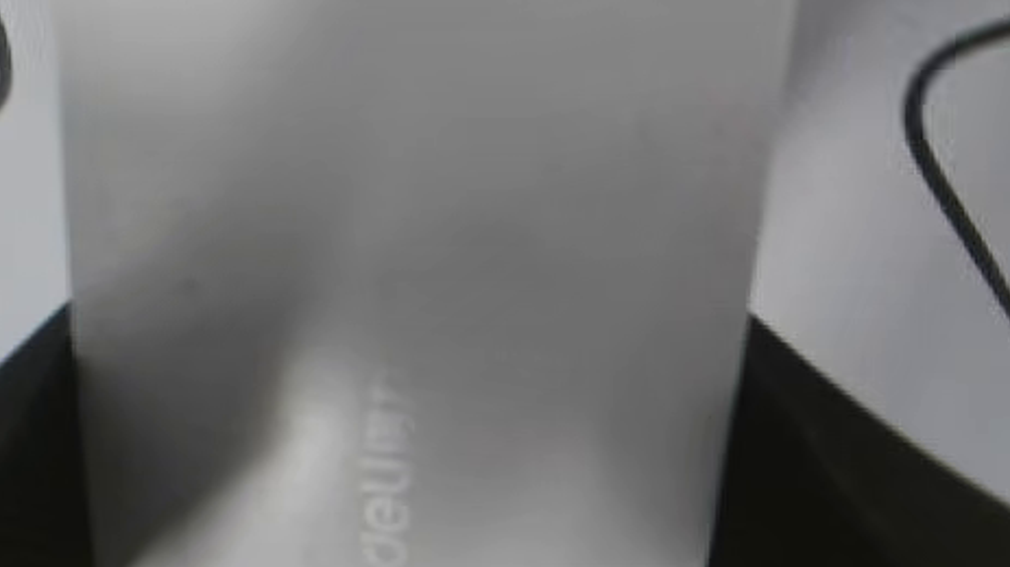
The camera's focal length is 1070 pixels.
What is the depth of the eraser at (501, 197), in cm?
9.3
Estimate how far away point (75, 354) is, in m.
0.100
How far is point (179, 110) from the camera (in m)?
0.091
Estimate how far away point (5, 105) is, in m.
0.169
